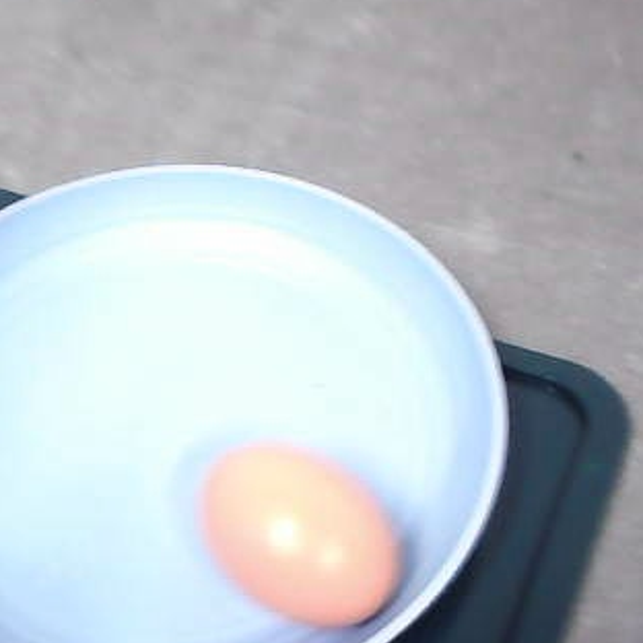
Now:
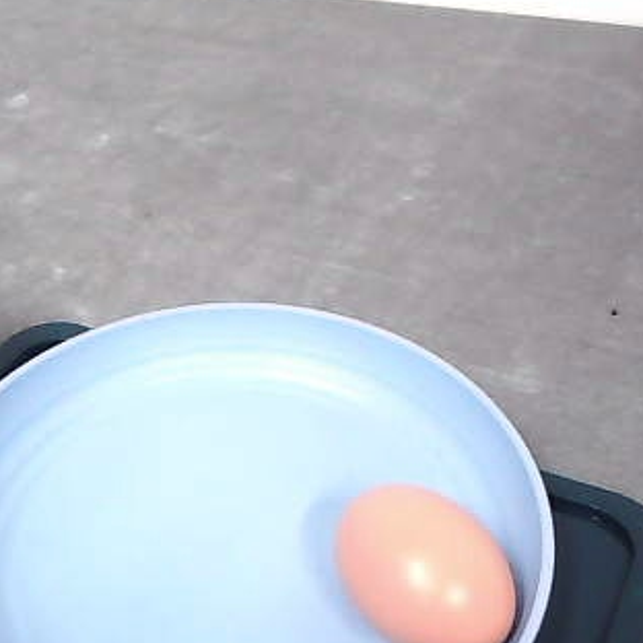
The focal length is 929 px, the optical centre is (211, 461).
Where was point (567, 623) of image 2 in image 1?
[518, 500]
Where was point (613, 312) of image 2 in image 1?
[577, 157]
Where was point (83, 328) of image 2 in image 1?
[9, 198]
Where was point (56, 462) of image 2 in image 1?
out of view
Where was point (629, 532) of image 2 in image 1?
[583, 402]
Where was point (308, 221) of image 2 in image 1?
[254, 58]
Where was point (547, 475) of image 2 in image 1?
[502, 345]
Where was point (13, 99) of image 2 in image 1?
out of view
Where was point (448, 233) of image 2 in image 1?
[405, 69]
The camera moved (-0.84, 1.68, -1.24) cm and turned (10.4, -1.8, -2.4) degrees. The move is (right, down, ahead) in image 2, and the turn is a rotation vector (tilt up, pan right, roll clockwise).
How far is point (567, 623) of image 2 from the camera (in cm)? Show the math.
In image 1: (518, 500)
Lens distortion: small
Without the rotation = (518, 500) rotated by (-10.4, 1.8, 2.4) degrees = (554, 688)
Parallax in y = 688 - 623 = 65 px
Pixels from centre = 688 - 461 = 227 px
Depth = (focal length * move down - pixels from centre * move ahead) / parallax = (929 * 1.68 - 227 * (-1.24)) / 65 = (1560.72 - (-281.48)) / 65 = 1842.2 / 65 = 28.3 cm
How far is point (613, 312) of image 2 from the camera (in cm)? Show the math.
In image 1: (577, 157)
Lens distortion: small
Without the rotation = (577, 157) rotated by (-10.4, 1.8, 2.4) degrees = (604, 348)
Parallax in y = 348 - 312 = 36 px
Pixels from centre = 348 - 461 = -113 px
Depth = (focal length * move down - pixels from centre * move ahead) / parallax = (929 * 1.68 - (-113) * (-1.24)) / 36 = (1560.72 - 140.12) / 36 = 1420.6 / 36 = 39.5 cm
